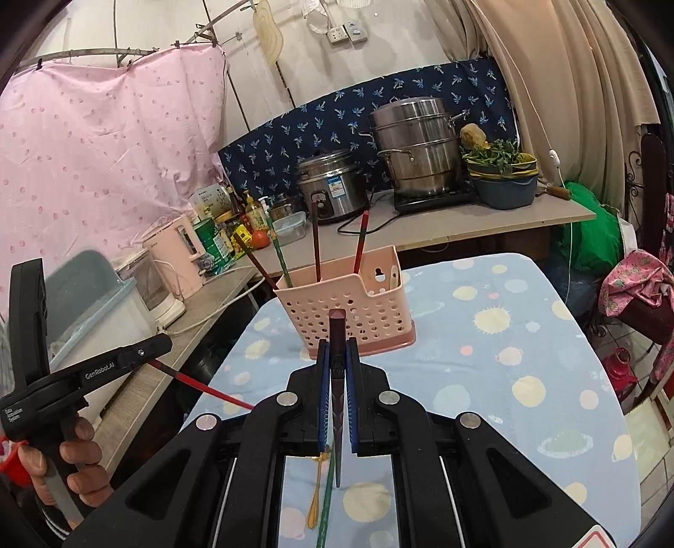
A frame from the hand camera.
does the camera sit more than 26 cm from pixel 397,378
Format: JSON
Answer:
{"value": true}
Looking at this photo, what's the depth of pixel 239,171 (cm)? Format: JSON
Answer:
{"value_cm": 123}
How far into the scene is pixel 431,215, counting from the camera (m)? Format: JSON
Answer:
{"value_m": 0.76}
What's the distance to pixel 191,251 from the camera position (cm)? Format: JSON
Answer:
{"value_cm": 77}
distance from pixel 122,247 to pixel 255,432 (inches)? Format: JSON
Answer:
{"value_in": 37}
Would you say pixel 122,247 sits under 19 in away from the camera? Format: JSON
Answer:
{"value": false}
